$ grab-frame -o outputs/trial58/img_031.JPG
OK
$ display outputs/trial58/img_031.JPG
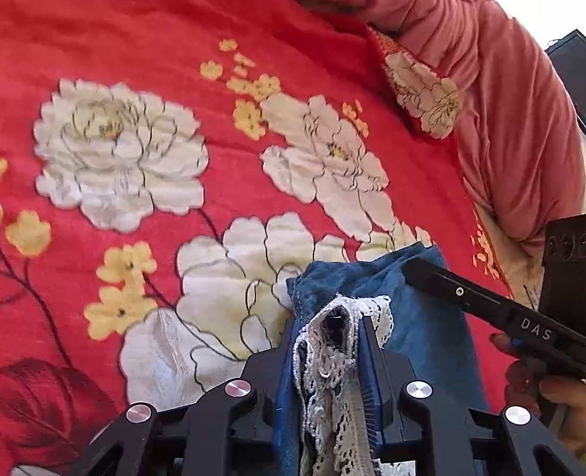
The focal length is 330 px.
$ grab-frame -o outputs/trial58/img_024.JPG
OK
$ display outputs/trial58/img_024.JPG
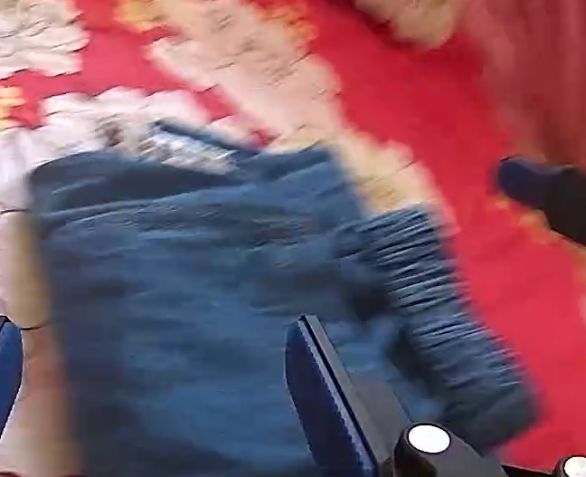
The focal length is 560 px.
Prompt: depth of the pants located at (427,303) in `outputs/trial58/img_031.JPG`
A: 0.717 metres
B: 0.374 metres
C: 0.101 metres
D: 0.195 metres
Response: D: 0.195 metres

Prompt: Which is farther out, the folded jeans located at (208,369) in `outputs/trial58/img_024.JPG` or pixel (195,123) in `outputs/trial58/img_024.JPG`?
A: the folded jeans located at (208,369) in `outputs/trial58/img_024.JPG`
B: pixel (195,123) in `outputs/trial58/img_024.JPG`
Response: B: pixel (195,123) in `outputs/trial58/img_024.JPG`

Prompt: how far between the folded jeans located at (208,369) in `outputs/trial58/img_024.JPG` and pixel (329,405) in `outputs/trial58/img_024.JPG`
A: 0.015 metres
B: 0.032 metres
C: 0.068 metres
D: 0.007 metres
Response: C: 0.068 metres

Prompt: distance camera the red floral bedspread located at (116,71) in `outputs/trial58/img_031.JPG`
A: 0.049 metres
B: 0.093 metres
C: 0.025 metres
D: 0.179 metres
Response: D: 0.179 metres

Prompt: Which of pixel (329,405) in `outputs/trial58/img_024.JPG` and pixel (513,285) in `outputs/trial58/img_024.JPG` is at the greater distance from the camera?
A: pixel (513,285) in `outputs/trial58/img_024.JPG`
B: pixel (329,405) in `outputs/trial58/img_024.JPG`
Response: A: pixel (513,285) in `outputs/trial58/img_024.JPG`

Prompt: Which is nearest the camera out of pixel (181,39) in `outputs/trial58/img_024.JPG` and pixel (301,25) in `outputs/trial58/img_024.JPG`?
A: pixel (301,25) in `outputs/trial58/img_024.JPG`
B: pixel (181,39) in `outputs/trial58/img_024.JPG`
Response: B: pixel (181,39) in `outputs/trial58/img_024.JPG`

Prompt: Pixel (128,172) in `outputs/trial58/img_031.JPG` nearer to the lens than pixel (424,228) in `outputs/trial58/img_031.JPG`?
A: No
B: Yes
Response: B: Yes

